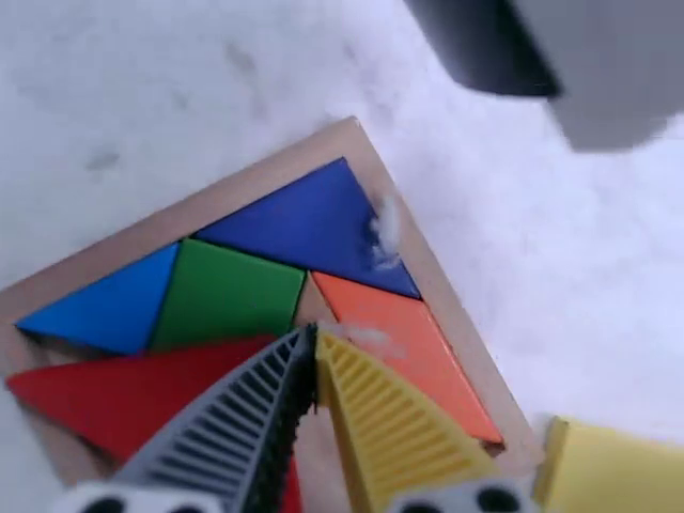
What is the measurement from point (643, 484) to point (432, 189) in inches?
4.67

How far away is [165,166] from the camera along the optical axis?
0.15m

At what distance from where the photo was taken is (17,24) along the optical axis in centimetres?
14.7

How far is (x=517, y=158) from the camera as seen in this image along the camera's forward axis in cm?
15.9

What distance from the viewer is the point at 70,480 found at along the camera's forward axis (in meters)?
0.14

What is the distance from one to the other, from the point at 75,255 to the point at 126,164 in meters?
0.03

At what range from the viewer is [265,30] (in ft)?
0.51

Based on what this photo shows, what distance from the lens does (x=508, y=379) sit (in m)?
0.16

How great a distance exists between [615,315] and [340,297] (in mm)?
92

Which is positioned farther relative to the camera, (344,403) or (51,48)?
(51,48)

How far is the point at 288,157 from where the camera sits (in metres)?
0.14

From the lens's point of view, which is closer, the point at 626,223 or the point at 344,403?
the point at 344,403

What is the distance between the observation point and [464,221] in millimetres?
156

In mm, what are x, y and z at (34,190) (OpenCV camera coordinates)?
(-91, -20, 144)

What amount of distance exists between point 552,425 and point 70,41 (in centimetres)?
19.5

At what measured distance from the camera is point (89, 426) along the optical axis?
134 millimetres

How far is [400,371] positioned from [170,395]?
0.07 m

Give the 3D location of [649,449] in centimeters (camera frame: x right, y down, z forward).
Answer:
(10.1, 6.3, 15.8)

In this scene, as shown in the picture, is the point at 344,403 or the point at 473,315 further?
the point at 473,315

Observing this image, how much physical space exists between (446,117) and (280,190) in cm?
6.0

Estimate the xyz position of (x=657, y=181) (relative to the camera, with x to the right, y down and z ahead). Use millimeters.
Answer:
(106, -26, 163)
